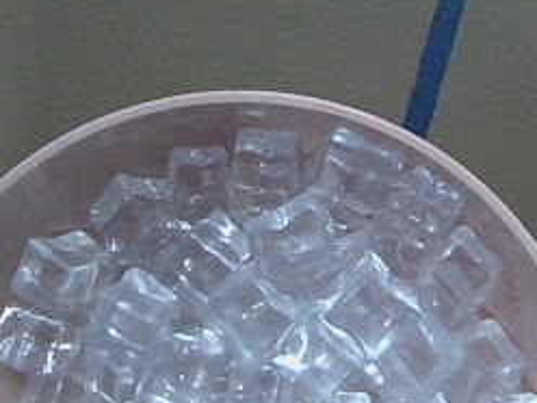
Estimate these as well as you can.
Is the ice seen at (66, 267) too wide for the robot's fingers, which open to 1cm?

Yes.

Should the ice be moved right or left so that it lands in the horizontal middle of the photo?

Right.

